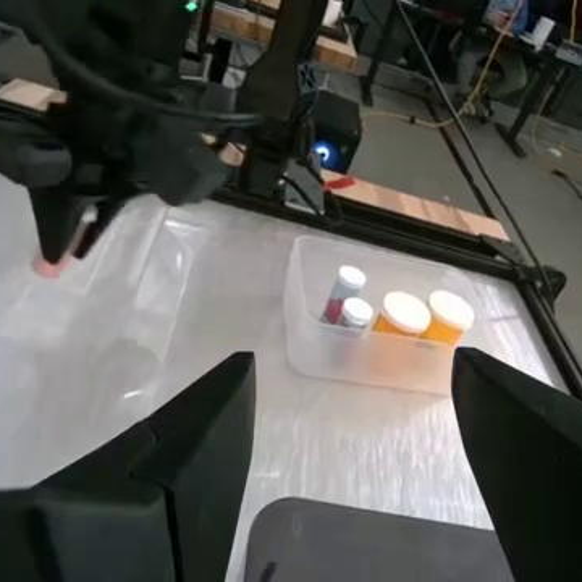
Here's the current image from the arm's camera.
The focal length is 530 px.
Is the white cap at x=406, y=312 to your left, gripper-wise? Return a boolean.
false
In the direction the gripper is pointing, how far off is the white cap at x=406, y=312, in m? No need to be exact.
around 0.32 meters
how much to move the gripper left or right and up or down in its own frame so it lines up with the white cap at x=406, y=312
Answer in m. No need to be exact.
right: 0.07 meters; down: 0.12 meters
